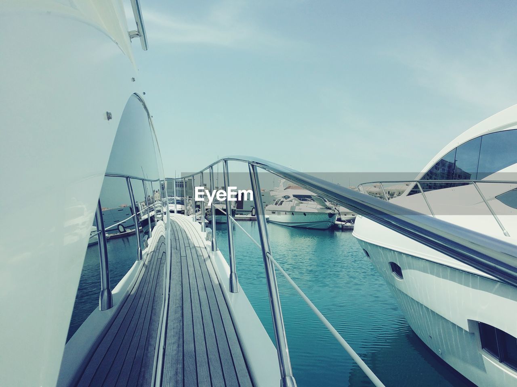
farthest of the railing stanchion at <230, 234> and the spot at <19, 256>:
the railing stanchion at <230, 234>
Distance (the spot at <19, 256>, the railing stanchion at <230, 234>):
121.8 cm
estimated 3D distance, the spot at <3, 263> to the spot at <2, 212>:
12.0 cm
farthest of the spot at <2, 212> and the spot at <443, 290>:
the spot at <443, 290>
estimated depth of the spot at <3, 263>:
82.9 cm
